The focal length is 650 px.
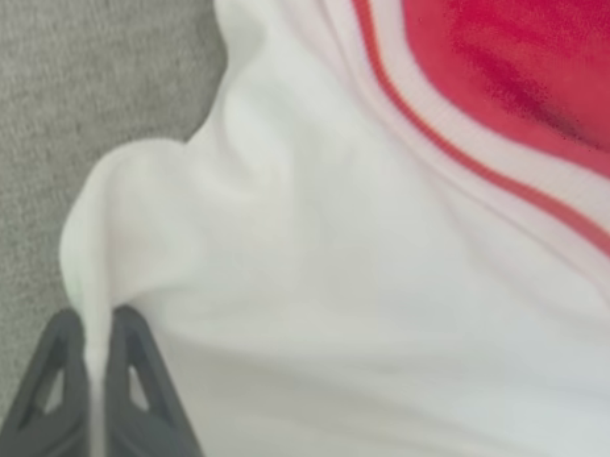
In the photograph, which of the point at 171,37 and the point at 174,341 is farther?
the point at 171,37

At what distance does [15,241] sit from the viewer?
0.121 m

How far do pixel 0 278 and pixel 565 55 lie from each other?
11.8 centimetres

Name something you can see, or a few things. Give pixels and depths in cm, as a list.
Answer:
- white sleeve [336,354]: 12.1 cm

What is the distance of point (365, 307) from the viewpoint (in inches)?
4.78

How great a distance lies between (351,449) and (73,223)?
0.224 ft

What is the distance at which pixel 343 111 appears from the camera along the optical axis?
12.5 centimetres

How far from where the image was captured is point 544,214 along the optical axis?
0.439 ft

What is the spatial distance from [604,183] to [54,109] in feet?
0.347

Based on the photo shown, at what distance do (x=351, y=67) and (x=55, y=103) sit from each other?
2.28 inches

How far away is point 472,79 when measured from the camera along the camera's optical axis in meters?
0.136

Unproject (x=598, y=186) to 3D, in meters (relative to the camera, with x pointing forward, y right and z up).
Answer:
(0.137, 0.052, 0.007)

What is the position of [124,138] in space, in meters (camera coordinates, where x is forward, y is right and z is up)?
(0.129, -0.036, 0.019)

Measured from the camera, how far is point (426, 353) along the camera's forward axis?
12.4cm

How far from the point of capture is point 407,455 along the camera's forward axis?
0.428 ft

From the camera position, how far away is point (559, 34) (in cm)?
14.3
